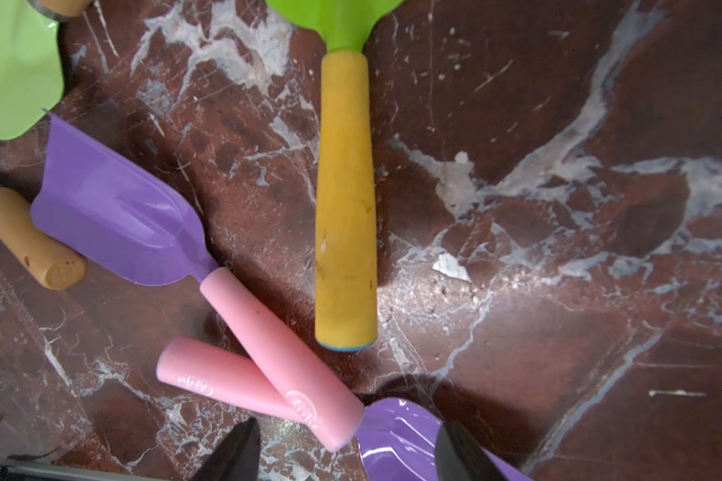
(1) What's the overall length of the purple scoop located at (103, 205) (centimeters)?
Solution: 9.8 cm end to end.
